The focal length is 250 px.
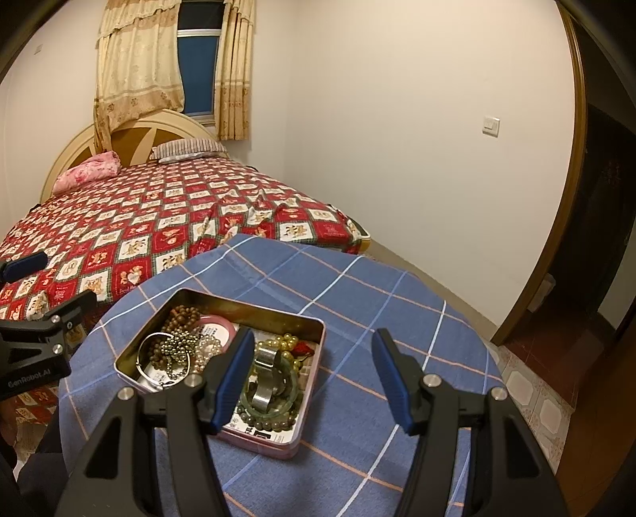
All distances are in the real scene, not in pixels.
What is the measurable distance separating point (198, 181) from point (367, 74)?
4.425 ft

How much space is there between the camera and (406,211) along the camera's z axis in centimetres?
141.1

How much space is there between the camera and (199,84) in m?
1.62

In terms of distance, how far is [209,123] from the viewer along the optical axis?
1.84 meters

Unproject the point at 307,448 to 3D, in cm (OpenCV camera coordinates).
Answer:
(-0.3, 16.7, 18.6)

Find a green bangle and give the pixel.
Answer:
[293,388]

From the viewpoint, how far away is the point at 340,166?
1.80 m

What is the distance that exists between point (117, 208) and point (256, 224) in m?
0.63

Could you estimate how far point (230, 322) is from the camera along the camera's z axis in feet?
1.00

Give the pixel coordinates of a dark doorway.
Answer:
(597,222)

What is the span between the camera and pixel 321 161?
197.0cm

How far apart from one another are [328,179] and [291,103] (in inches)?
39.15

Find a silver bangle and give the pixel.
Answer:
(144, 357)

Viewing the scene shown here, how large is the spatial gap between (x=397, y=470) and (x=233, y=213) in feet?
2.08

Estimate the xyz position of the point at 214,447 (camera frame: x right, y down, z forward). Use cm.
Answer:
(-9.1, 16.8, 17.4)

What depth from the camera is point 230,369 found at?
0.267ft

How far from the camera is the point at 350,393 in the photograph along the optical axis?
0.24 meters

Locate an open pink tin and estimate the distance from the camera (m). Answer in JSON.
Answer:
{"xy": [284, 449], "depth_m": 0.154}

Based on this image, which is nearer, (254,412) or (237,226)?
(254,412)

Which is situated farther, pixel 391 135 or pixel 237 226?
pixel 391 135

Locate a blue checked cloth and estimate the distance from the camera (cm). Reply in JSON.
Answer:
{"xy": [378, 303], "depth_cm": 37.3}

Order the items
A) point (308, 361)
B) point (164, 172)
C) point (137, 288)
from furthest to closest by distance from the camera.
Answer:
point (164, 172) > point (137, 288) > point (308, 361)

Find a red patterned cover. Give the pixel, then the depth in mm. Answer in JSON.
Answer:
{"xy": [159, 222], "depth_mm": 550}
